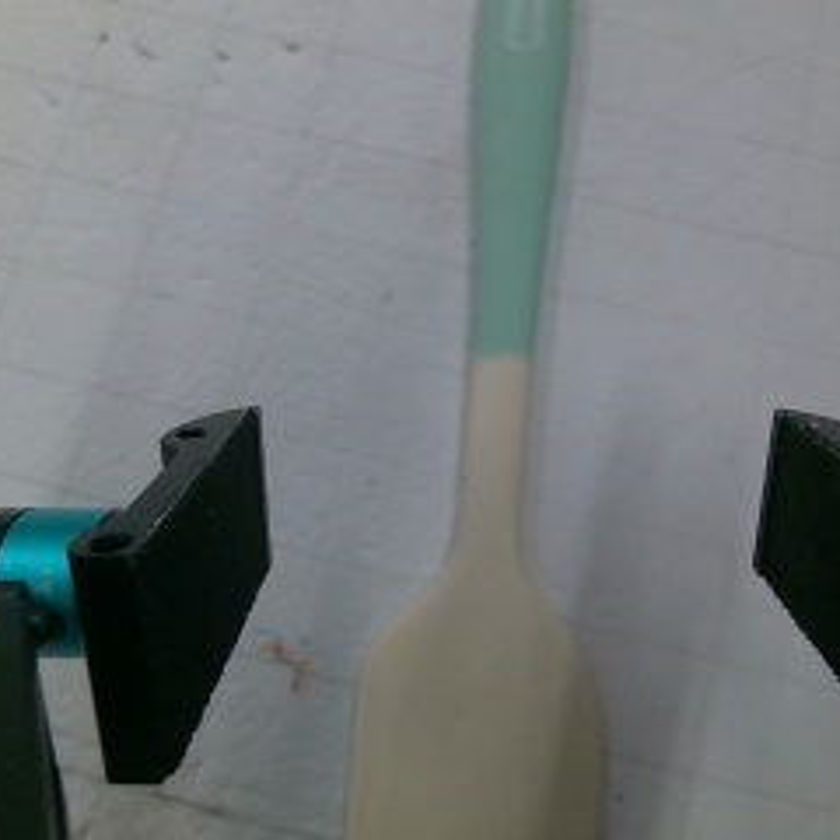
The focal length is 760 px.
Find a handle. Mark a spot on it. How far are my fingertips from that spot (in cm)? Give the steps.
Where the fingertips would meet: pixel (506, 470), depth ≈ 11.4 cm
Handle: pixel (519, 78), depth ≈ 15.4 cm
Forward = object depth - fingertip depth = 15.4 - 11.4 = 4.0 cm
Right of the fingertips ≈ 0.6 cm
Down from the fingertips ≈ -7.7 cm
Straight-line distance = √(forward² + right² + down²) = √(4.0² + 0.6² + (-7.7)²) = 8.7 cm
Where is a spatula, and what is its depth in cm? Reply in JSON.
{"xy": [481, 740], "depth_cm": 13.2}
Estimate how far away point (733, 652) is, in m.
0.134
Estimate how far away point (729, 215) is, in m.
0.149
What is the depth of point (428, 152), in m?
0.151
